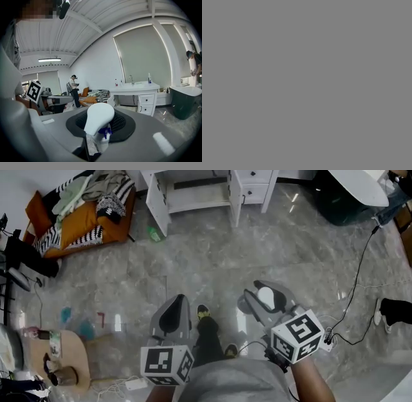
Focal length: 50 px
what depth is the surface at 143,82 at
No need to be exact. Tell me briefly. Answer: Maybe 95 cm.
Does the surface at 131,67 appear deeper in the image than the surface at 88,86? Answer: nope
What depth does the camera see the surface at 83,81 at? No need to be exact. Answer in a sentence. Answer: The surface at 83,81 sits about 256 cm away.
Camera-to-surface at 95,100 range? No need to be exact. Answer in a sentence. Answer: The depth is 120 cm.
